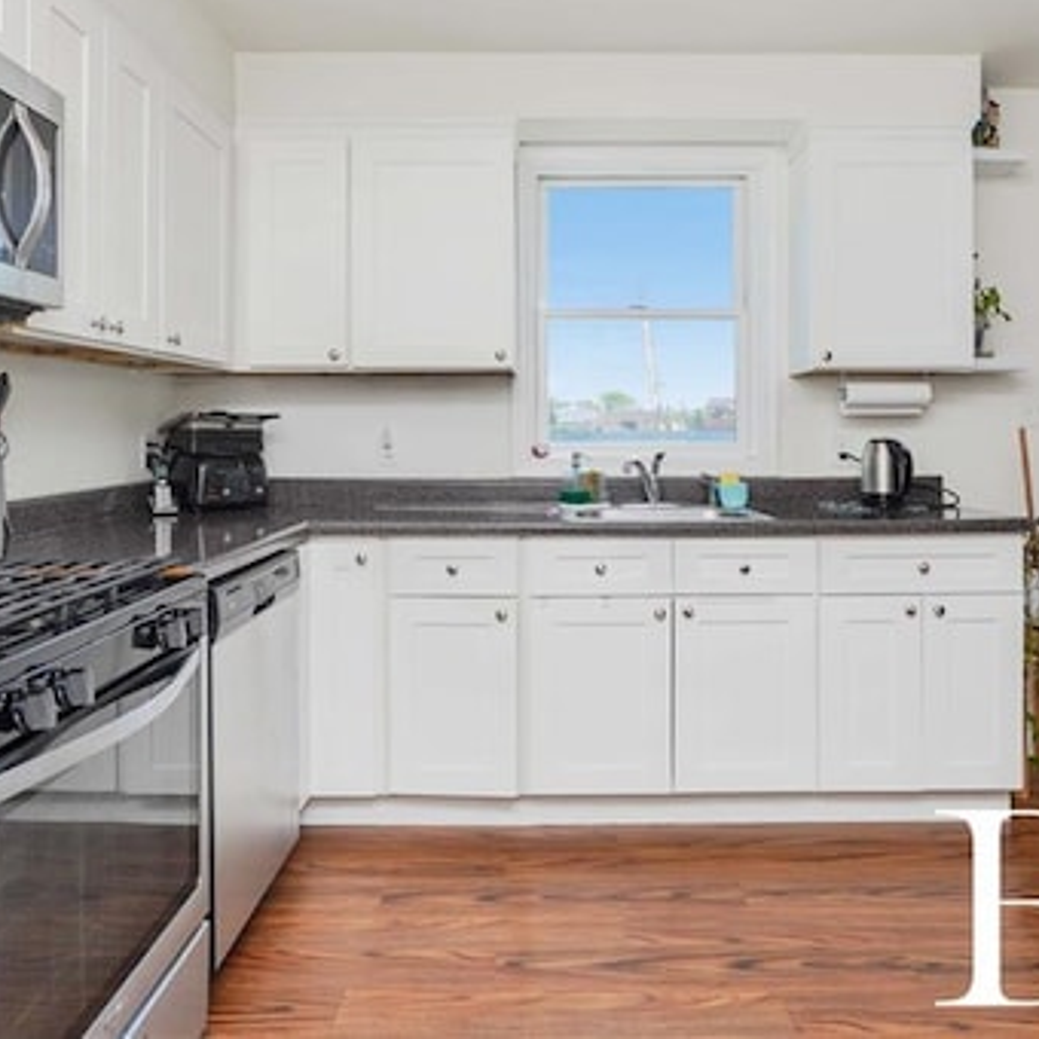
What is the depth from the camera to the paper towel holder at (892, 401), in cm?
345.4
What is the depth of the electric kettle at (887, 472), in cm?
326.8
